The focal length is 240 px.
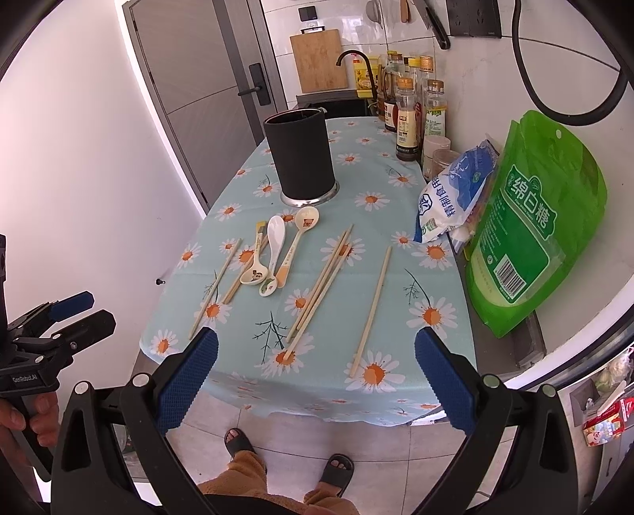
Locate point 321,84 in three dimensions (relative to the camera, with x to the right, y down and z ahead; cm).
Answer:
(3.7, -95.7, 105.7)

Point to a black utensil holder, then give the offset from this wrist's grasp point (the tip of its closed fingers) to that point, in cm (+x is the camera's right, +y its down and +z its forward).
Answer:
[302, 157], offset (-2.2, -21.1, 24.8)

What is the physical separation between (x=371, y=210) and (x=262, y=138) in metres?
1.291

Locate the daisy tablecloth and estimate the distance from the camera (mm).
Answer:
(396, 277), 307 mm

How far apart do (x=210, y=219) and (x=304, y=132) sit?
0.273m

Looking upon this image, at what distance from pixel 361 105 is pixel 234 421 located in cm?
172.8

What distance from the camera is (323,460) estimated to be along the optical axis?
79.4 centimetres

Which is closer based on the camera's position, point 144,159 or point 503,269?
point 503,269

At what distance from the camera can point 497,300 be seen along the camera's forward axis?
209 millimetres

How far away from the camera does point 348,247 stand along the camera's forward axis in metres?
0.353

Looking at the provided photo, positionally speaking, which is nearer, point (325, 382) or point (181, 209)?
point (325, 382)

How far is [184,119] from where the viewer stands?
1.276m

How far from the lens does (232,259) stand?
385mm

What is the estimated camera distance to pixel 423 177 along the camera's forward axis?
0.447 meters

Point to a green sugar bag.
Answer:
[530,234]

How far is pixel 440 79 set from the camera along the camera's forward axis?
0.361 meters

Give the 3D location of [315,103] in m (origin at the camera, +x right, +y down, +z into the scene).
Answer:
(0.001, -0.842, 1.095)

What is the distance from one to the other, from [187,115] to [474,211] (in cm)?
172.6

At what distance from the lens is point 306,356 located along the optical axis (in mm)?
259

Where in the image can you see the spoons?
[284,273]

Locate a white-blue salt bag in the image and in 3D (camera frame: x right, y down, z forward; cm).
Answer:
(456,198), at (20.5, -9.3, 30.2)

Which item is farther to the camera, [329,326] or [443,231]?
[443,231]
